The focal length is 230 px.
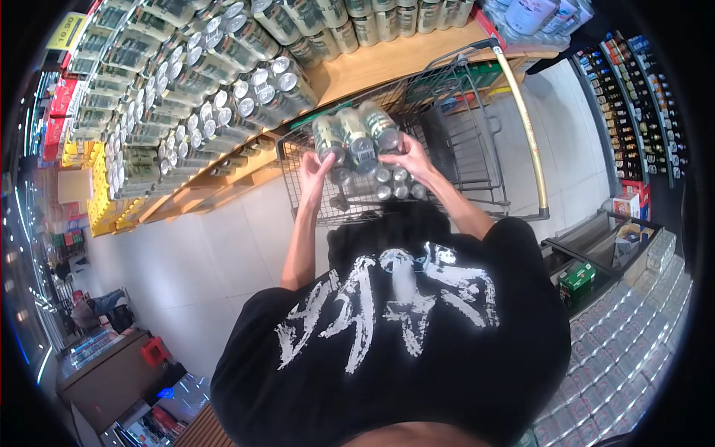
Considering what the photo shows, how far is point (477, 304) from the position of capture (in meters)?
0.232

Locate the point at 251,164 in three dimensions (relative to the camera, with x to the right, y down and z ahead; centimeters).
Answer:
(-49.0, -28.9, 104.5)

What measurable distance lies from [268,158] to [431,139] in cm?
76.0

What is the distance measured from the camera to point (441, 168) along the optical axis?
2.486ft

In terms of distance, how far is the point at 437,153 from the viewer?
29.55 inches

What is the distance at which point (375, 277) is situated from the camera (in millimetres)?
336

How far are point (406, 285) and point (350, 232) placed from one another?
1.096 feet

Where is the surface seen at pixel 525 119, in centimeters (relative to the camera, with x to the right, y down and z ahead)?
(44.4, -26.0, 40.5)

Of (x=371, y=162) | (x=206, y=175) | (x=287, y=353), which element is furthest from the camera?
(x=206, y=175)

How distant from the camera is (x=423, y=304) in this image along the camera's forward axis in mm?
275

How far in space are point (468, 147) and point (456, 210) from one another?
279 millimetres

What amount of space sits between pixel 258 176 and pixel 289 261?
1117 millimetres

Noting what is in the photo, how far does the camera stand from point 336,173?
1.759ft

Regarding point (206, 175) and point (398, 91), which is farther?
point (206, 175)

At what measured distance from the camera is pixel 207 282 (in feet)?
5.562

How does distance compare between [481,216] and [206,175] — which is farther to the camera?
[206,175]

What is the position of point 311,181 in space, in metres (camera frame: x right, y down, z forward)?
(-0.082, -0.086, 0.478)

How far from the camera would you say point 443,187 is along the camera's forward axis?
0.458 metres

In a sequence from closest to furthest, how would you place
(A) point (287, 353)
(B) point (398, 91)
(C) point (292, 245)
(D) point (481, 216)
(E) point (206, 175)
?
(A) point (287, 353), (D) point (481, 216), (C) point (292, 245), (B) point (398, 91), (E) point (206, 175)

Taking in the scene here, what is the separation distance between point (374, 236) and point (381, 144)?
0.218 m

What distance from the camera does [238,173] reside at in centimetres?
106.0

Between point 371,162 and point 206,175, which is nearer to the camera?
point 371,162

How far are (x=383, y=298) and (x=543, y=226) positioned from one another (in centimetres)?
159.0
